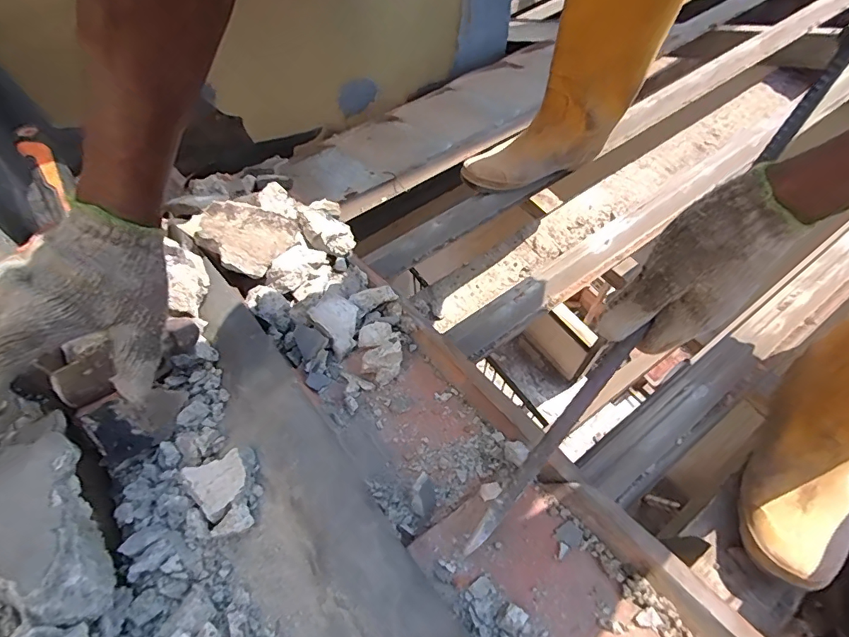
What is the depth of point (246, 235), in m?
0.56
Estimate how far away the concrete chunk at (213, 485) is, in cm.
36.0
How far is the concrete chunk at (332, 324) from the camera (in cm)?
50.9
